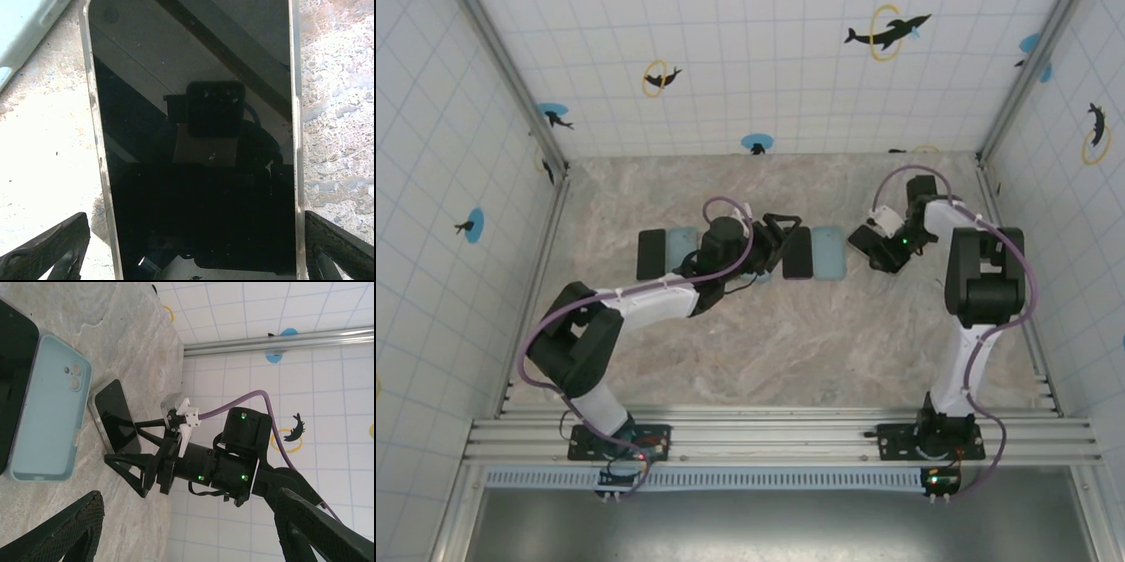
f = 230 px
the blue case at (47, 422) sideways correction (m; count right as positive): -0.150
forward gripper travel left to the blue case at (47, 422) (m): 0.144
